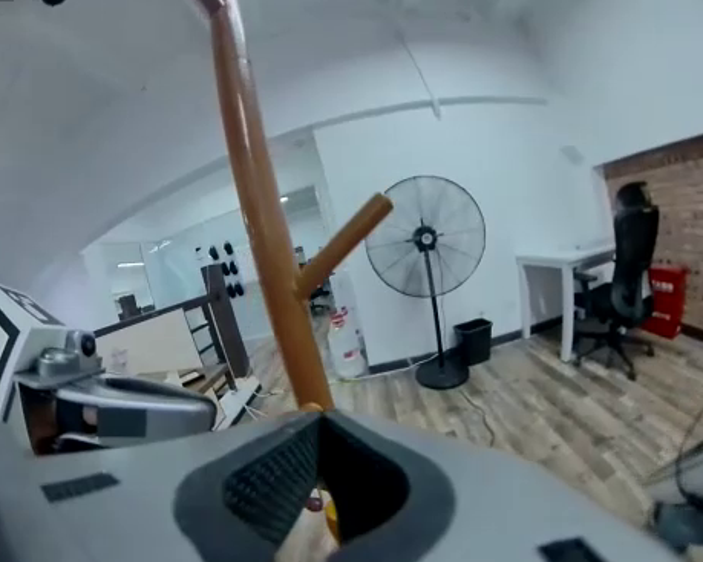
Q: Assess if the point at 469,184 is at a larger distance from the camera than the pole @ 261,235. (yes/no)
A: Yes.
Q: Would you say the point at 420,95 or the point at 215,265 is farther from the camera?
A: The point at 215,265.
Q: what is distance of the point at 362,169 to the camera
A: 172 centimeters.
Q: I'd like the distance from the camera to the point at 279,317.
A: 16 centimeters.
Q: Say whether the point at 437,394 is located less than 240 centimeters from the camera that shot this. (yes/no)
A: Yes.
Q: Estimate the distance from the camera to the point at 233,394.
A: 164 centimeters.
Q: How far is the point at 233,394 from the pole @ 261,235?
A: 199 centimeters.
